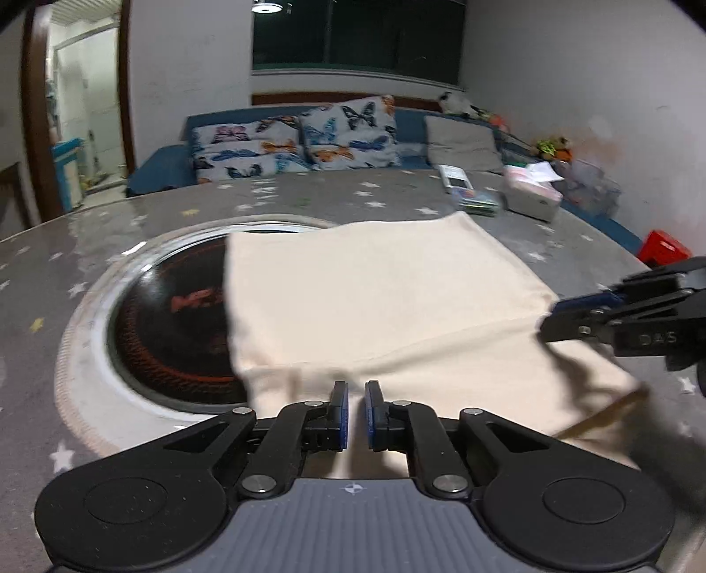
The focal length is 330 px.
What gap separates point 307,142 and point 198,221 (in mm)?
1616

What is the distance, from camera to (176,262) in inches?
11.64

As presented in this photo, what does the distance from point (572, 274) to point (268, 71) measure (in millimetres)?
2460

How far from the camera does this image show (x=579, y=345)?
0.669 feet

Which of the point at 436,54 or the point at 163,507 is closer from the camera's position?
the point at 163,507

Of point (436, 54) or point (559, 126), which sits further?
point (436, 54)

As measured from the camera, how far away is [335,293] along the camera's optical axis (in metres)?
0.258

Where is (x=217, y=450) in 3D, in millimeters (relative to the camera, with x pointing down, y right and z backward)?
(34, -34, -70)

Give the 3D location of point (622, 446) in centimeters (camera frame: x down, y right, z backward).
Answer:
(9.2, 18.0, -15.1)

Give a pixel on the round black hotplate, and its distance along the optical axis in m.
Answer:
(176, 318), 0.233 m

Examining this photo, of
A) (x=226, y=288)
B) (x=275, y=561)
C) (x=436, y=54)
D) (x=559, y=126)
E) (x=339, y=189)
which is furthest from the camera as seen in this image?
(x=436, y=54)

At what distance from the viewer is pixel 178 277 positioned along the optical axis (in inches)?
10.89

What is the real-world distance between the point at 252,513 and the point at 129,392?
177 millimetres

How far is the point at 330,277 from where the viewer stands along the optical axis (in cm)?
27.4

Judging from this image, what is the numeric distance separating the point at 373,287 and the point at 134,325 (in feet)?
0.658

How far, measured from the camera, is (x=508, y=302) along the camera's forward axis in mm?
259

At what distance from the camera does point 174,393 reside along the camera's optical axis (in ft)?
0.585

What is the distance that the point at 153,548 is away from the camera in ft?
0.114
